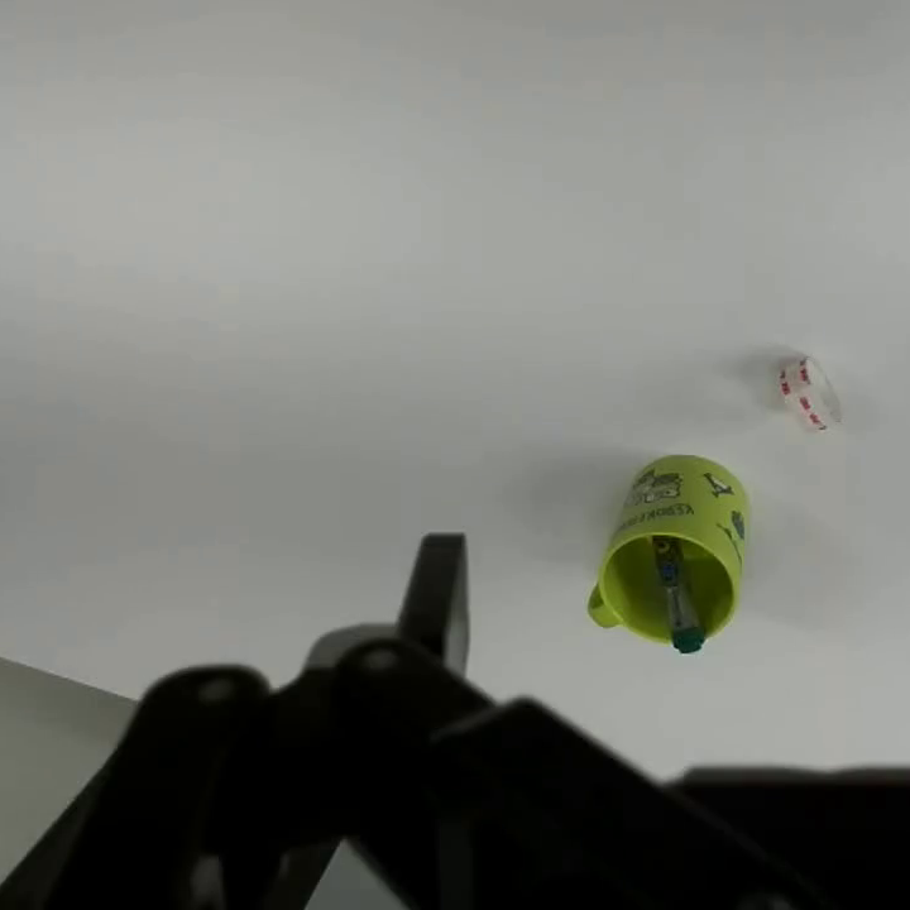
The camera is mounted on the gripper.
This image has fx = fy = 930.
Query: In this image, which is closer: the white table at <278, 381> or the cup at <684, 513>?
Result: the cup
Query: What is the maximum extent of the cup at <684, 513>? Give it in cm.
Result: 12.4 centimetres
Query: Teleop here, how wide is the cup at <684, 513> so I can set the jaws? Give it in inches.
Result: 3.1 inches
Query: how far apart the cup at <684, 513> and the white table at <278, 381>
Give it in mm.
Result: 318 millimetres
